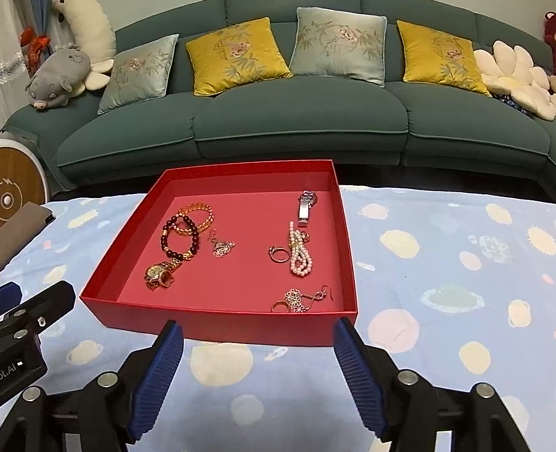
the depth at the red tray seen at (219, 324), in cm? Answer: 20 cm from the camera.
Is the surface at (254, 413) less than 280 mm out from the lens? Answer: Yes
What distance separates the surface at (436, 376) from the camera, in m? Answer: It's roughly 0.18 m from the lens.
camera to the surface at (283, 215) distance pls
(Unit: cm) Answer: Close to 36 cm.
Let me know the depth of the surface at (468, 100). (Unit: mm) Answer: Estimated at 820 mm.
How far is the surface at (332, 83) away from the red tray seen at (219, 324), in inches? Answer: Around 40 in, point to point.
